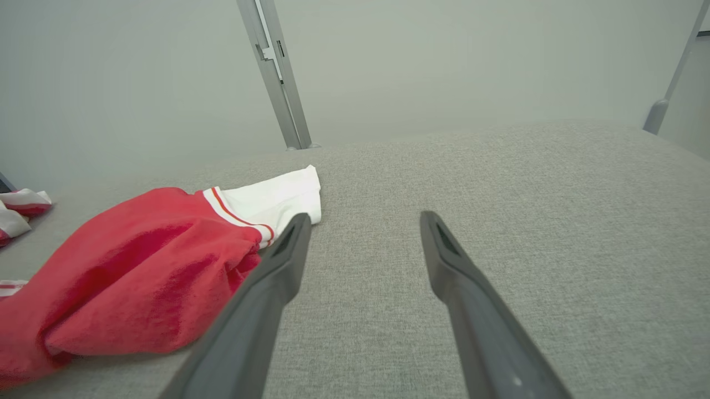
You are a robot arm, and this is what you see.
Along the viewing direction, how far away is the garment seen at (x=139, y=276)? 170 millimeters
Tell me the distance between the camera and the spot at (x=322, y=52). 629 millimeters
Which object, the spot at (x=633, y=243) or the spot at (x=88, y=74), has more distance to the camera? the spot at (x=88, y=74)
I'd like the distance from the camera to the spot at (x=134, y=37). 616 millimeters
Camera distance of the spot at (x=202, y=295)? 172 millimeters
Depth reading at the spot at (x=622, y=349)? 140 millimeters
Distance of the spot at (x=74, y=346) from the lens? 151 millimeters
